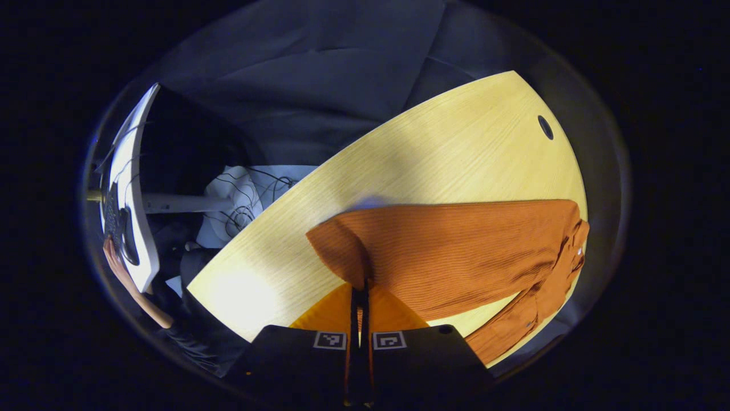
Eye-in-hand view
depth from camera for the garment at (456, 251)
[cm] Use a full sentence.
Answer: The garment at (456, 251) appears at a camera distance of 15.3 cm.
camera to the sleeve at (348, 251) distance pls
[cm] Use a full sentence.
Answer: Relative to the camera, the sleeve at (348, 251) sits at a depth of 14.0 cm.
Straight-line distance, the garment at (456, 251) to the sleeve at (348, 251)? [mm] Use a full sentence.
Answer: The direct distance between the garment at (456, 251) and the sleeve at (348, 251) works out to 102 mm.
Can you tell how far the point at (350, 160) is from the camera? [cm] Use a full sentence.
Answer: In camera coordinates, the point at (350, 160) has a depth of 14.3 cm.
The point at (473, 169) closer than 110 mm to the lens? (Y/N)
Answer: N
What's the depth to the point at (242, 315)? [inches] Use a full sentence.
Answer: The estimated depth of the point at (242, 315) from the camera is 5.5 in.
